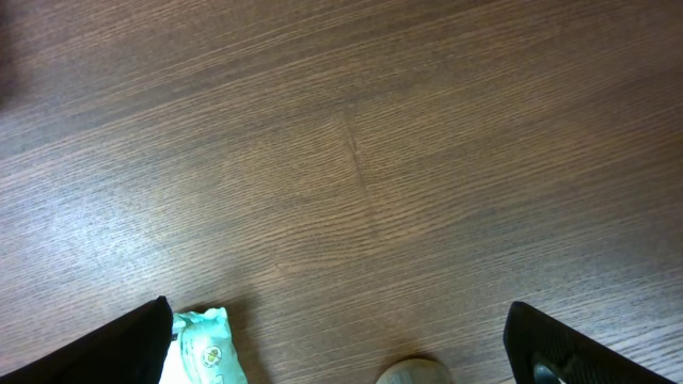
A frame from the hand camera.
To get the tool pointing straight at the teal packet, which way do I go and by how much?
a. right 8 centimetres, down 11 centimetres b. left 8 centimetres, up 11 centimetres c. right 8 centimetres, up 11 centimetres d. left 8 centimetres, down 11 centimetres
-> d
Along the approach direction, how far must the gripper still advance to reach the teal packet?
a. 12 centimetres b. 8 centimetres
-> b
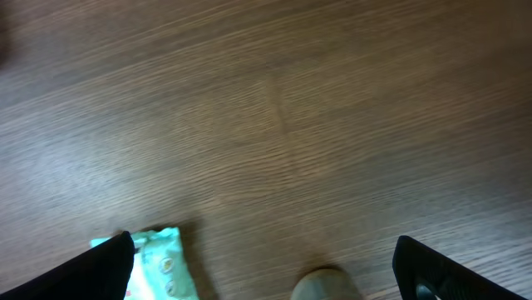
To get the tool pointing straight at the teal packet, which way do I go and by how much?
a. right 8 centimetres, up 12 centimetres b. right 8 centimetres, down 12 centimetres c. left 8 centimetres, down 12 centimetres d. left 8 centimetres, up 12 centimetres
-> c
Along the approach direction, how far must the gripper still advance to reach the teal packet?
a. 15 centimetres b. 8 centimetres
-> b
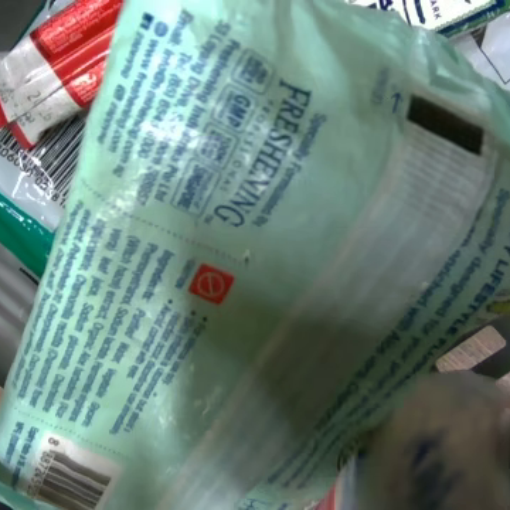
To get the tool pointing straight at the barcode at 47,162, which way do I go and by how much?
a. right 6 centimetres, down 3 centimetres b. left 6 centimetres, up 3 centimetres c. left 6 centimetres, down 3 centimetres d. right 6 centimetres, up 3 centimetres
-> b
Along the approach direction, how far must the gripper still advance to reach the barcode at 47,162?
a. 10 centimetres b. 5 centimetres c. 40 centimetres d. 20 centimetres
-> a
